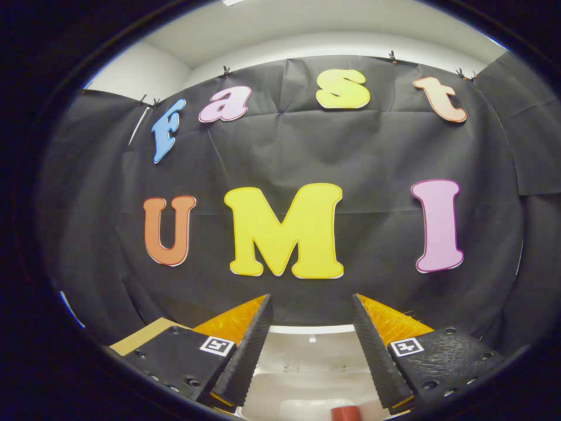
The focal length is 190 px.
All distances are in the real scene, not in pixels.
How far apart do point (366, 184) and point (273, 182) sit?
271mm

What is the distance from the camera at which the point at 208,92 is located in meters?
0.665

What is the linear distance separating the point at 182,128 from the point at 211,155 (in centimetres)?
28.1

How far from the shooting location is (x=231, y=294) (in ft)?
1.847

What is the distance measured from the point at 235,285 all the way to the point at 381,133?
72.6 cm

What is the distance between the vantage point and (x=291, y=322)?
50.9 centimetres

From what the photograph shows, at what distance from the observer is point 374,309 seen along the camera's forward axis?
0.349 ft

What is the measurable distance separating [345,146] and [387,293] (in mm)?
524

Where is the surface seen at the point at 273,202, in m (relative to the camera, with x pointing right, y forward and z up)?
(-0.022, 0.544, 0.028)

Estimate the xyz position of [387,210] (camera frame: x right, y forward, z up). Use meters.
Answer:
(0.294, 0.457, 0.003)

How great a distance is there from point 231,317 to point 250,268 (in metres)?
0.463

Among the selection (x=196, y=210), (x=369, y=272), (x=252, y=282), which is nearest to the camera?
(x=369, y=272)

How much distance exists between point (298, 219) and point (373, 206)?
214 millimetres

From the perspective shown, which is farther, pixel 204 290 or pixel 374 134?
pixel 204 290

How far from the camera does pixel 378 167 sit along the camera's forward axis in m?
0.476

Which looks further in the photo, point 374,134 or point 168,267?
point 168,267

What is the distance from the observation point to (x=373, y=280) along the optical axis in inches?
17.83

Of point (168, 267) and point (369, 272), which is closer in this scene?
point (369, 272)

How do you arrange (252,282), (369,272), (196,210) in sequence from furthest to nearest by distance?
(196,210)
(252,282)
(369,272)

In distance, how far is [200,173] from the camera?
2.034ft

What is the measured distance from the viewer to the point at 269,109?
57.8cm

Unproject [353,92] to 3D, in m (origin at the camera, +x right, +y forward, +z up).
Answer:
(0.234, 0.506, 0.489)

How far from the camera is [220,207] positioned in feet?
1.926
